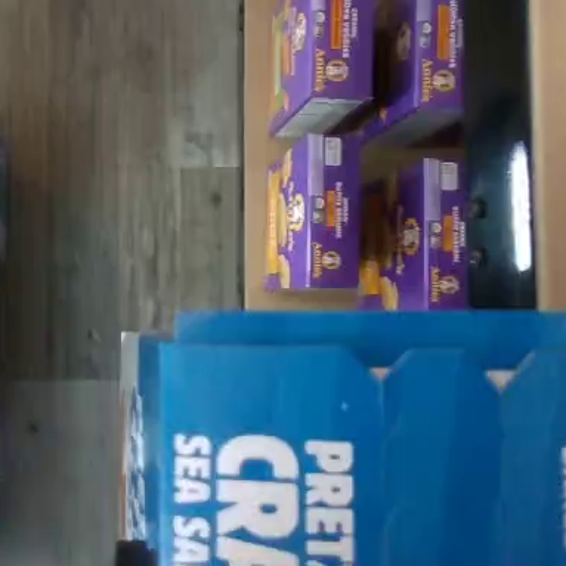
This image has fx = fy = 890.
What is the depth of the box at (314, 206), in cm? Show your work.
True size ~ 13.8 cm
Opposite edges: (311, 289), (317, 134)
Size in the image = sqrt((317 - 311)**2 + (289 - 134)**2) = 155 px
Distance = focal length * true size / size in the image = 890 * 13.8 / 155 = 79.2 cm
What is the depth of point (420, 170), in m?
0.814
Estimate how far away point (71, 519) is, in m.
1.003
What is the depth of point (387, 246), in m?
0.888
